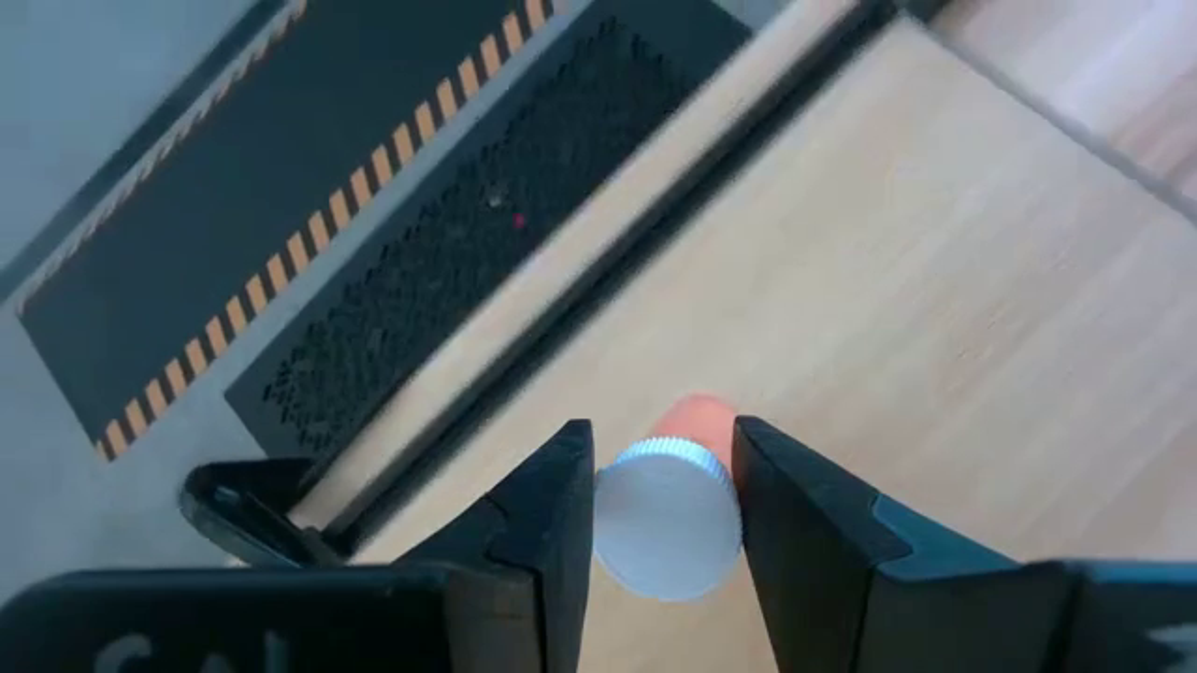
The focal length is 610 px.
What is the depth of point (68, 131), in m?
1.54
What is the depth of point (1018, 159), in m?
0.17
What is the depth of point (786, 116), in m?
0.19
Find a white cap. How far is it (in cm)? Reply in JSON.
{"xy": [666, 507], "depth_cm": 10.2}
